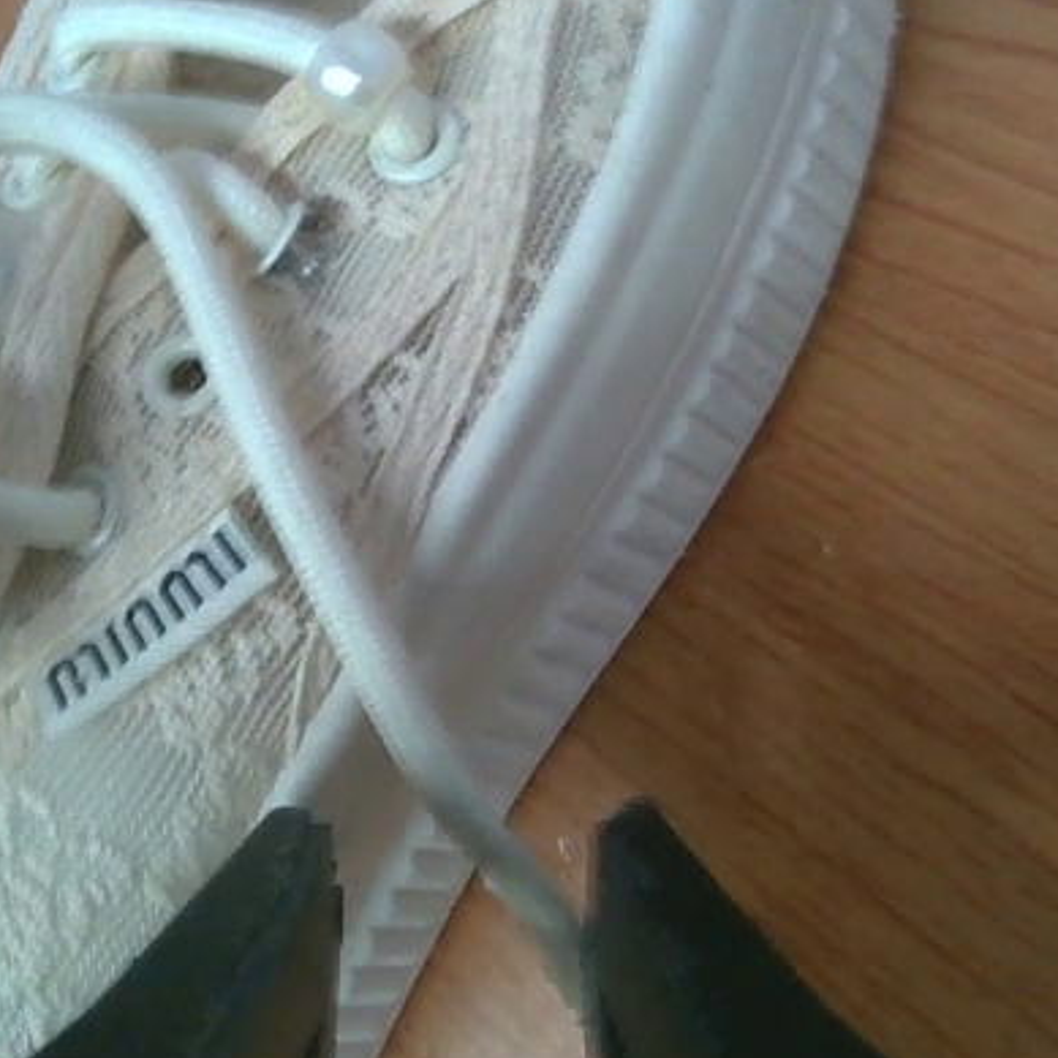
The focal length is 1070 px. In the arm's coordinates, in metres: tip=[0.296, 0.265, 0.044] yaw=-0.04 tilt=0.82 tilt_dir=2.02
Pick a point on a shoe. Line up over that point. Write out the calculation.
Shoe: pixel (270, 499)
Going straight down, the gripper lands at: (461, 862)
Error right in the image ≈ -0.010 m
Error up in the image ≈ 0.031 m
Image right, in the arm's axes = (cos(yaw), sin(yaw)) = (cos(-0.04), sin(-0.04)) = (0.999, -0.040)
Image up, in the arm's axes = (-sin(yaw), cos(yaw)) = (0.040, 0.999)
Move = error right * image right + error up * image up = -0.010 * (0.999, -0.040) + 0.031 * (0.040, 0.999) = (-0.009, 0.031) m
New position = tip + move = (0.296, 0.265) + (-0.009, 0.031) = (0.287, 0.296) m
Distance to move = sqrt((-0.009)^2 + 0.031^2) = 0.032 m
Already lined up (within 0.02 m)? 0.032 >= 0.02, so no
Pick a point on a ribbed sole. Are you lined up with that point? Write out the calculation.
Ribbed sole: pixel (771, 281)
Going straight down, the gripper lands at: (461, 862)
Error right in the image ≈ 0.028 m
Error up in the image ≈ 0.057 m
Image right, in the arm's axes = (cos(yaw), sin(yaw)) = (cos(-0.04), sin(-0.04)) = (0.999, -0.040)
Image up, in the arm's axes = (-sin(yaw), cos(yaw)) = (0.040, 0.999)
Move = error right * image right + error up * image up = 0.028 * (0.999, -0.040) + 0.057 * (0.040, 0.999) = (0.030, 0.056) m
New position = tip + move = (0.296, 0.265) + (0.030, 0.056) = (0.326, 0.321) m
Distance to move = sqrt(0.030^2 + 0.056^2) = 0.064 m
Lined up (within 0.02 m)? 0.064 >= 0.02, so no
